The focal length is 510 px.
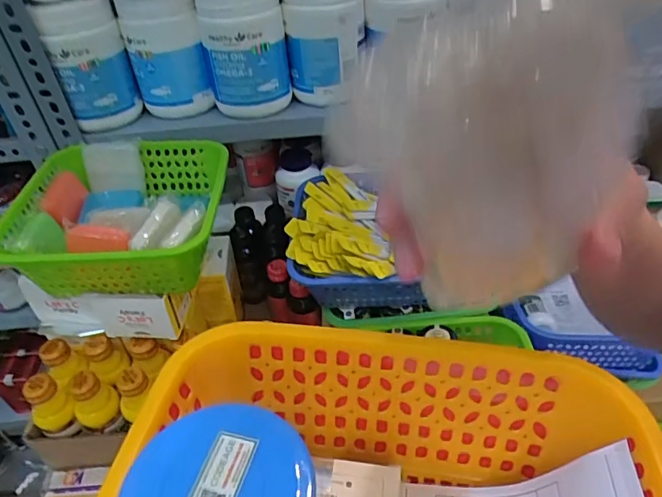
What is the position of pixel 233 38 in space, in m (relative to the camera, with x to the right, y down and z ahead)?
(-0.113, -0.242, 0.589)

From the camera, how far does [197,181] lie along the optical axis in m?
0.592

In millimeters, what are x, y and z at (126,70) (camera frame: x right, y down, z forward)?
(-261, -226, 650)

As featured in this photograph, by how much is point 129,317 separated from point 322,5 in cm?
40.3

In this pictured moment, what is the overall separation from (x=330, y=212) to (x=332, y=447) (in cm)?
36.0

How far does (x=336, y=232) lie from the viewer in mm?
594

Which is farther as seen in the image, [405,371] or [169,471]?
[405,371]

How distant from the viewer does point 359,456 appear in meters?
0.285

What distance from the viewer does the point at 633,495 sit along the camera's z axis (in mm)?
205

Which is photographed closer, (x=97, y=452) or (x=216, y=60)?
(x=97, y=452)

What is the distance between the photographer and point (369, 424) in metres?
0.276

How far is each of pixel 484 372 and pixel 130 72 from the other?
1.968 ft

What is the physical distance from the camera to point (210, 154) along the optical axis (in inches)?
22.63

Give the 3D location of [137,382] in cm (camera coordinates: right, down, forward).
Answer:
(-19.2, 13.3, 50.5)

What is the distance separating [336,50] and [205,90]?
0.179m

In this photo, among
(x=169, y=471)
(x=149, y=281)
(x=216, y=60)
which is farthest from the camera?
(x=216, y=60)

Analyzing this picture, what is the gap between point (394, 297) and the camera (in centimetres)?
62.4

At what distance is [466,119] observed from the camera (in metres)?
0.742

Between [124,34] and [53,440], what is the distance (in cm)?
47.3

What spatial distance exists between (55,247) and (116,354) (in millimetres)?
136

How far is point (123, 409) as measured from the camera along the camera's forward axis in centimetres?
52.0

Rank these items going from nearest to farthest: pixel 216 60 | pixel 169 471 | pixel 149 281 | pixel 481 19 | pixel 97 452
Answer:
pixel 169 471
pixel 149 281
pixel 97 452
pixel 216 60
pixel 481 19

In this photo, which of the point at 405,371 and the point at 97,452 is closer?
the point at 405,371
